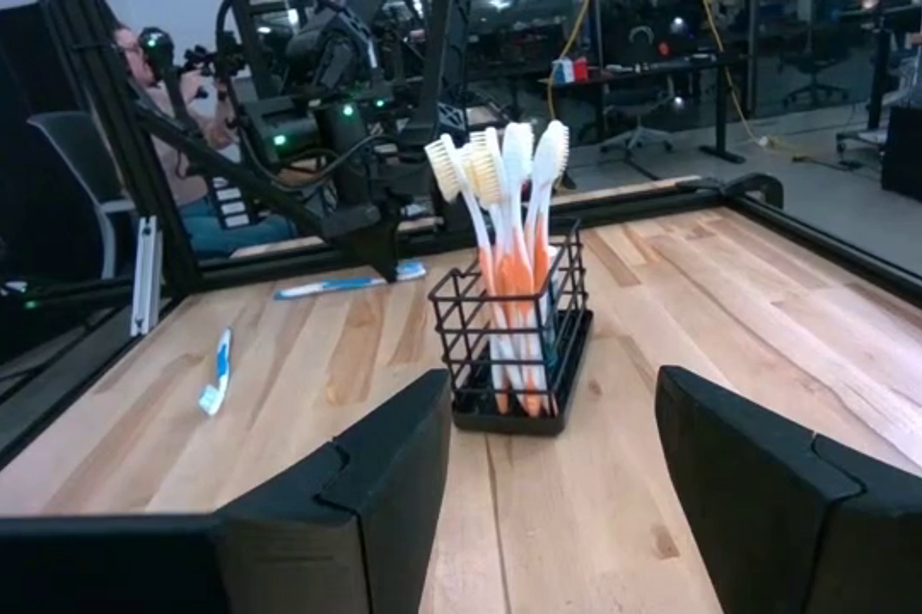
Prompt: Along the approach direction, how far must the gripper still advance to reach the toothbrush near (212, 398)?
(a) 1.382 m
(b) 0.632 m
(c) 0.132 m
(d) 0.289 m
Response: (d) 0.289 m

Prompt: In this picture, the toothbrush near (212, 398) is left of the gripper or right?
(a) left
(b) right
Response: (a) left

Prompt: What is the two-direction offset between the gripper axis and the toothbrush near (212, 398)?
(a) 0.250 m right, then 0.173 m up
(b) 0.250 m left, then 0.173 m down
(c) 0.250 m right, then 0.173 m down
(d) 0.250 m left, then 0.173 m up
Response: (b) 0.250 m left, then 0.173 m down

